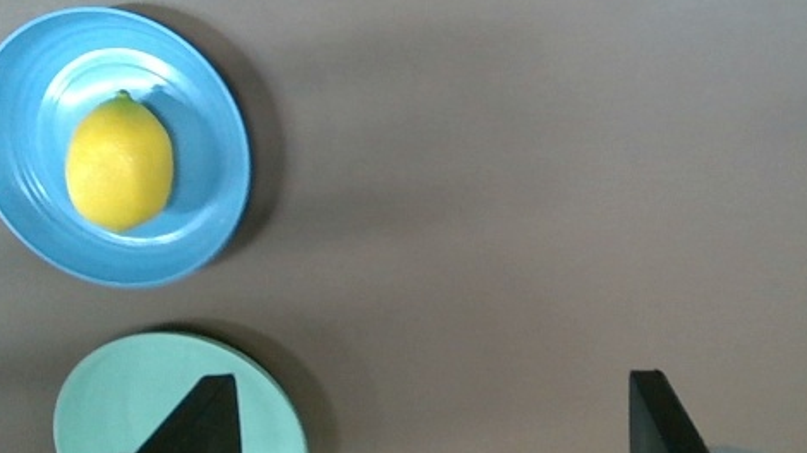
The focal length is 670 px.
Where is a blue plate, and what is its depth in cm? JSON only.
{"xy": [28, 223], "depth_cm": 48.2}
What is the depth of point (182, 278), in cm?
50.5
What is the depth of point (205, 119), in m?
0.464
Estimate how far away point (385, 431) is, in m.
0.519
